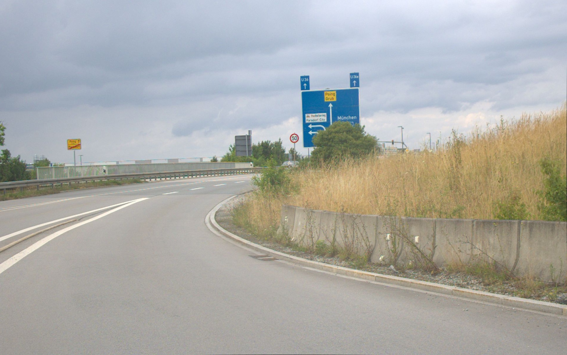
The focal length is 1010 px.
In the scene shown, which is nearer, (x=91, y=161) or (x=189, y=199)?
(x=189, y=199)

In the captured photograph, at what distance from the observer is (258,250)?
20.8 m

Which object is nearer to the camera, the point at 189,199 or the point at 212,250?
the point at 212,250

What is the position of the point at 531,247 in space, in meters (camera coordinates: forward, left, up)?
(12.54, -3.09, -0.90)

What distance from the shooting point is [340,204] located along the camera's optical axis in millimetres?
21207

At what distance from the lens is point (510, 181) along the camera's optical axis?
59.1ft

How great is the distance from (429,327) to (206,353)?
2334 millimetres

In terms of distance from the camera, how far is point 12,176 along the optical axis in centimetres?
6154

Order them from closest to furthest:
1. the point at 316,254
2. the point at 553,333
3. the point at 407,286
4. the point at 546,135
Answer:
the point at 553,333 < the point at 407,286 < the point at 316,254 < the point at 546,135

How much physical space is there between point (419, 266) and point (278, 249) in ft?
19.0

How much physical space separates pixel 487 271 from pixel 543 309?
238 cm

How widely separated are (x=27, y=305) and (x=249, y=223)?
14.8m

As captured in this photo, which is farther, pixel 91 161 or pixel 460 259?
pixel 91 161

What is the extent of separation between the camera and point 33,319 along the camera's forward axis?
10.7 metres

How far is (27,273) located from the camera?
54.1 ft

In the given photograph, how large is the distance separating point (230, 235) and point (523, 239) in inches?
504

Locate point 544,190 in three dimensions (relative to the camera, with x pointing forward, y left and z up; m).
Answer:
(14.69, -3.82, -0.24)

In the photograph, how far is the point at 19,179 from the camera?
202 ft

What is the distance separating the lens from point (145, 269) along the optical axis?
1693 centimetres

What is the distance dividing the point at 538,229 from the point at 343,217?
624cm

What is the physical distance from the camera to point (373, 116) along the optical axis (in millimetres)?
61303

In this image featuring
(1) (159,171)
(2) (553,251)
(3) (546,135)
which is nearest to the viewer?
(2) (553,251)

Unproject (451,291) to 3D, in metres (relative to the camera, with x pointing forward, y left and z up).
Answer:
(12.29, -2.07, -1.42)
